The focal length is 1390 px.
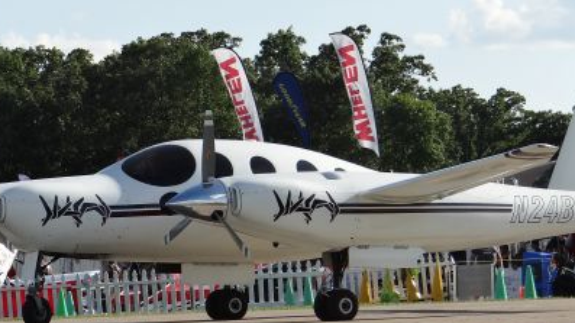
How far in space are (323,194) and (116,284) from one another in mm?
8570

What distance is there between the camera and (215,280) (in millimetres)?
20430

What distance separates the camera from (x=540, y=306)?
23.0 meters

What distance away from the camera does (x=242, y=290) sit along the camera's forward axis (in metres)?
22.0

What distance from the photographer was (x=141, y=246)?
19.9 m

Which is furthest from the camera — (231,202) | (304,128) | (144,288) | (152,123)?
(152,123)

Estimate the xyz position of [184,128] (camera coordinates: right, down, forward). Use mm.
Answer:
(-5387, -1744, 72910)

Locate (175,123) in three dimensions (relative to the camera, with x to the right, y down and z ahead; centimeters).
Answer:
(-591, -199, 7374)

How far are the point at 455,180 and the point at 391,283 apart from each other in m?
10.7

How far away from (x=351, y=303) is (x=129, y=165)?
3.74 metres

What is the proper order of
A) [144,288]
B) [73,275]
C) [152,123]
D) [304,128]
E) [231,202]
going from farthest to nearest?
[152,123] > [304,128] > [73,275] > [144,288] > [231,202]

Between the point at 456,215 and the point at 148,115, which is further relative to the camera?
the point at 148,115

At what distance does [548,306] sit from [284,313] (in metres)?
4.46

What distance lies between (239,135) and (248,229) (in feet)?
180

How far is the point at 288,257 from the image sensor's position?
20.8 m

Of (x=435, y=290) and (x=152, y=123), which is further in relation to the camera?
(x=152, y=123)

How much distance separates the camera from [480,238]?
21.1 m

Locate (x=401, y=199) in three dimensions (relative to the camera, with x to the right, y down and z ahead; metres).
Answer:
(1.65, 0.54, 19.96)

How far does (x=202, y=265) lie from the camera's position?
20533 millimetres

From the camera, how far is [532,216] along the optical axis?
2139cm

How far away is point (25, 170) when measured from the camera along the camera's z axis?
7983 cm

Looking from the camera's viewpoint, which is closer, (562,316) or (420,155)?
(562,316)

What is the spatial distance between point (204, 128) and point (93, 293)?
12256mm
